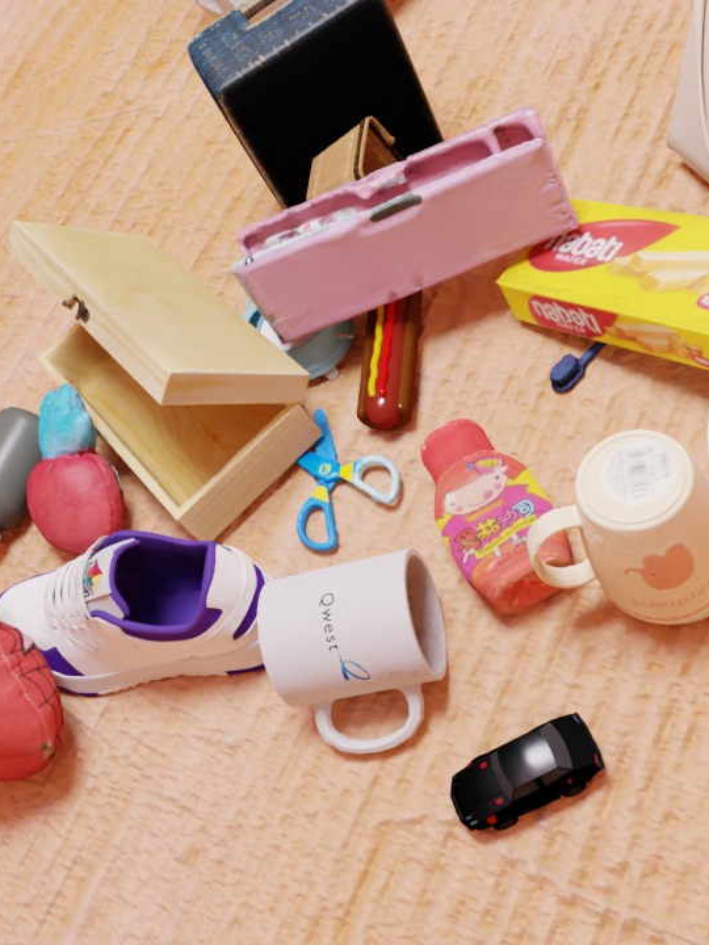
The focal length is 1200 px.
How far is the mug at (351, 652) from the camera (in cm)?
76.1
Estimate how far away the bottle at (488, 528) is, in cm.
78.7
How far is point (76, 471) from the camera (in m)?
0.892
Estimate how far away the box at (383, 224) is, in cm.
83.7
